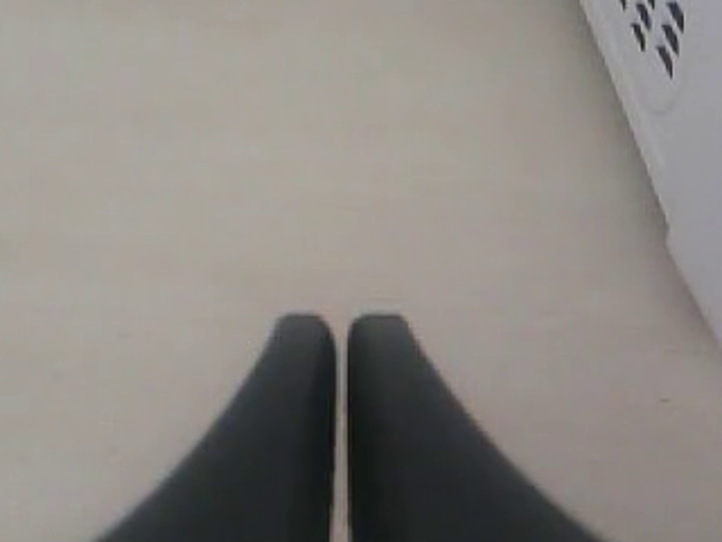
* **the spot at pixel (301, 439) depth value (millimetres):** 88
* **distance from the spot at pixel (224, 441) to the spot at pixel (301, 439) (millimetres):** 6
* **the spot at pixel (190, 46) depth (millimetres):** 565
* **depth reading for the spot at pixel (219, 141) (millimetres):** 497
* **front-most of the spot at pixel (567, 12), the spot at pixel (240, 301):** spot at pixel (240, 301)
